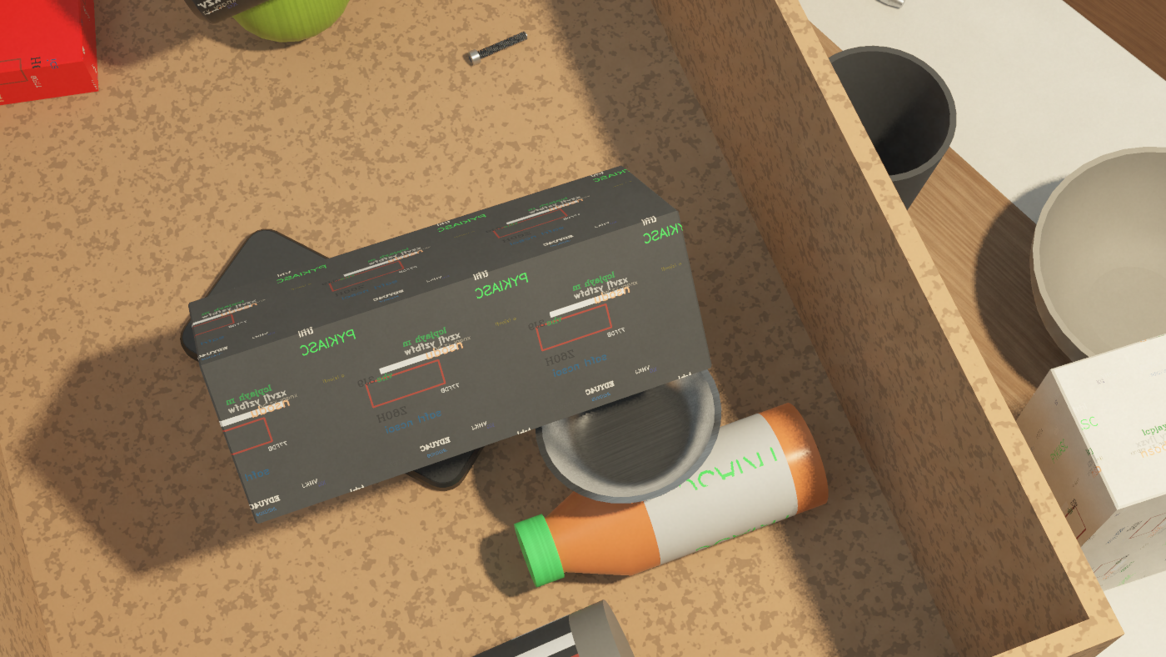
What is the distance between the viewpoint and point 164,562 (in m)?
0.752

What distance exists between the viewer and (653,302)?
662mm

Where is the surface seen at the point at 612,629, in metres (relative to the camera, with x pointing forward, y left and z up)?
(0.642, -0.012, -0.118)

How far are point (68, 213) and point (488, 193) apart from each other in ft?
0.698

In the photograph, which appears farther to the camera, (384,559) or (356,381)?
(384,559)

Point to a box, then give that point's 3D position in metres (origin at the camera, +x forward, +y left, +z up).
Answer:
(448, 338), at (0.642, 0.053, -0.004)

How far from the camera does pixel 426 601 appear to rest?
2.440ft

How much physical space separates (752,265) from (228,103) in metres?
0.286

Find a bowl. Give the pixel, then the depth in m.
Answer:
(635, 441), 0.722 m

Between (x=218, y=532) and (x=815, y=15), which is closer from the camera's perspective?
(x=218, y=532)

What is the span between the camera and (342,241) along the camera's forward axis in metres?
0.818

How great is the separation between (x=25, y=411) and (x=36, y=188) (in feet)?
0.401

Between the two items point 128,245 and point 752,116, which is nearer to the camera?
point 752,116

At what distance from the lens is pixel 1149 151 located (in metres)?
0.775

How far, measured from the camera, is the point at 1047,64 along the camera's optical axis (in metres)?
0.861

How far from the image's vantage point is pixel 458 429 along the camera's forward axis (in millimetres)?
656

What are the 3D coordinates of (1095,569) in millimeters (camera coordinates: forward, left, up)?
(685, -216, -101)

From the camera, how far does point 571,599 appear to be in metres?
0.744

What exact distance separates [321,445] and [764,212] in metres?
0.268
